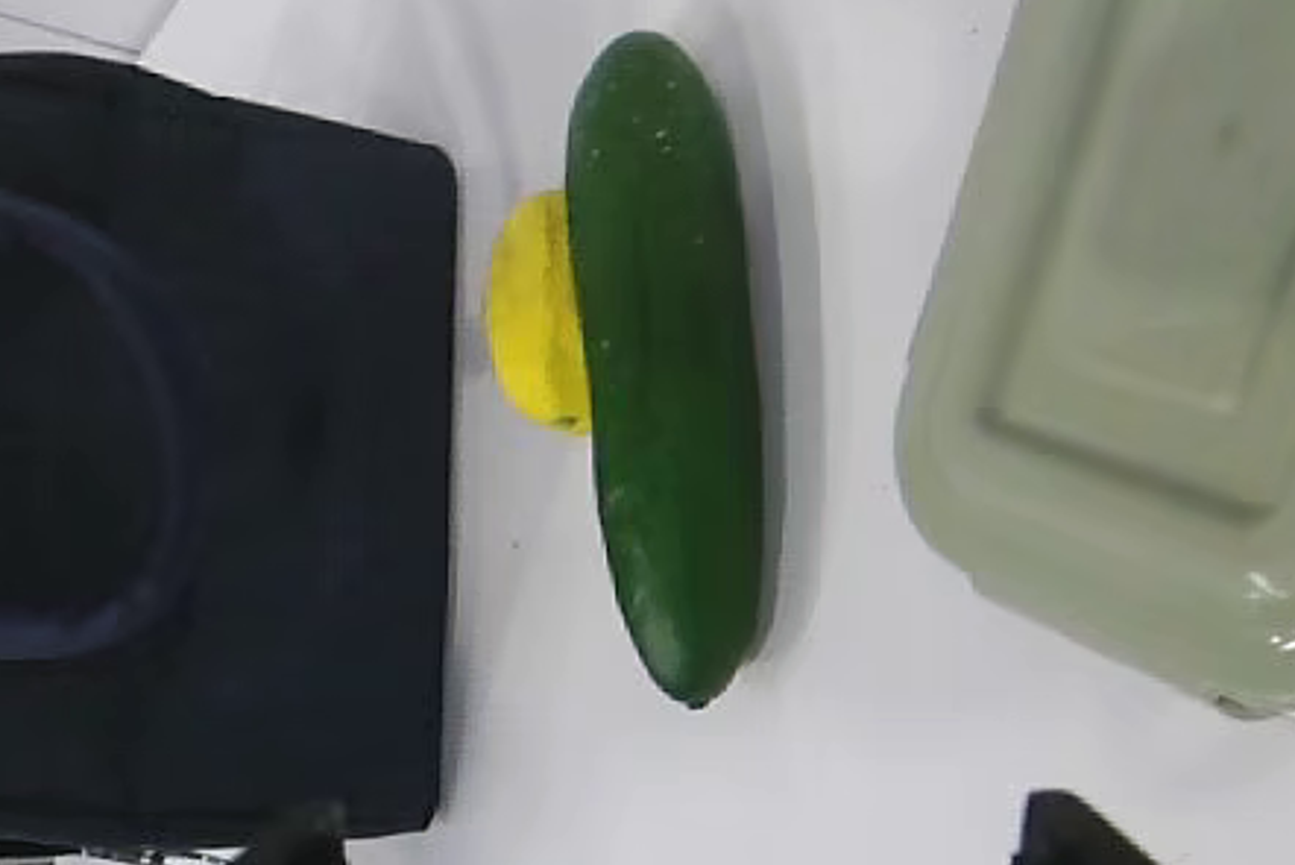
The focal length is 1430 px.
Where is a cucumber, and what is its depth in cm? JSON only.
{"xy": [657, 215], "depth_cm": 34.7}
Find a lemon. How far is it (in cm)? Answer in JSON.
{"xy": [534, 321], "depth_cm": 37.6}
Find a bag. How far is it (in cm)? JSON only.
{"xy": [98, 391], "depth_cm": 39.8}
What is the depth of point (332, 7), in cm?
60.9
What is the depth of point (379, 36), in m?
0.567
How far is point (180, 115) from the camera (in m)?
0.460
